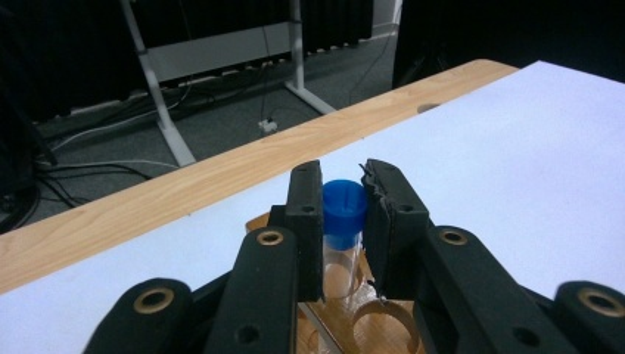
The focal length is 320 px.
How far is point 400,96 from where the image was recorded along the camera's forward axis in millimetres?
489

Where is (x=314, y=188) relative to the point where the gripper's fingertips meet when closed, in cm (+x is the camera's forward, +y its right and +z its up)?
(-2.8, -0.9, 0.5)

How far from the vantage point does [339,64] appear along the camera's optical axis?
2.267 meters

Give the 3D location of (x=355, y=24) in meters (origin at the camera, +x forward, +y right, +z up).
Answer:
(2.443, 0.333, 1.175)

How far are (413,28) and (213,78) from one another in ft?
4.215

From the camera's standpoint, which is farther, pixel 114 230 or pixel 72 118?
pixel 72 118

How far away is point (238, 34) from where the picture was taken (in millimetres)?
1572

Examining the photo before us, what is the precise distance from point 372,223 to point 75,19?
1.968 meters

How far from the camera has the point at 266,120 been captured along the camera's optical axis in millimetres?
1644

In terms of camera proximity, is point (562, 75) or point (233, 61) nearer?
point (562, 75)

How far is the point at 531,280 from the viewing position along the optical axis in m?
0.220

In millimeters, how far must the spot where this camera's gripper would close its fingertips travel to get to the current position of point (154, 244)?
198

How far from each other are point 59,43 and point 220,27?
77.0 cm

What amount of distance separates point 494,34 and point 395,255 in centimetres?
131.5

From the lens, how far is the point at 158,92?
1.447 m

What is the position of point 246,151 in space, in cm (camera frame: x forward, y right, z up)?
(38.4, -7.8, 3.2)

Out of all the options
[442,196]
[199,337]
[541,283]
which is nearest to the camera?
[199,337]

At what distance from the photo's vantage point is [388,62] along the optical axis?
2.258m

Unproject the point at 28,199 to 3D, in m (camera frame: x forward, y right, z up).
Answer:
(1.142, -1.021, -0.079)

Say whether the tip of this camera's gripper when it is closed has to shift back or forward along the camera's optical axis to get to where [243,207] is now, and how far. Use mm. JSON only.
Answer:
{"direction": "forward", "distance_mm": 168}

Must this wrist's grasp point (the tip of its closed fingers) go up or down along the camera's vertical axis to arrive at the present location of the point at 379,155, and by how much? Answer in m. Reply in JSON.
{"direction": "up", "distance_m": 0.031}

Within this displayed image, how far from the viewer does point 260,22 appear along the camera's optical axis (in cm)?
192.0

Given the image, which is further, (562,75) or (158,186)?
(562,75)

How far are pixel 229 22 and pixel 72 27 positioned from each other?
29.43 inches

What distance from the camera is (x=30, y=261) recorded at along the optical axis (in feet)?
0.857

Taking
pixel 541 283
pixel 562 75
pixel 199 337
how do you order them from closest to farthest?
pixel 199 337 → pixel 541 283 → pixel 562 75

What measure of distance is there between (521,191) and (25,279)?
422 millimetres
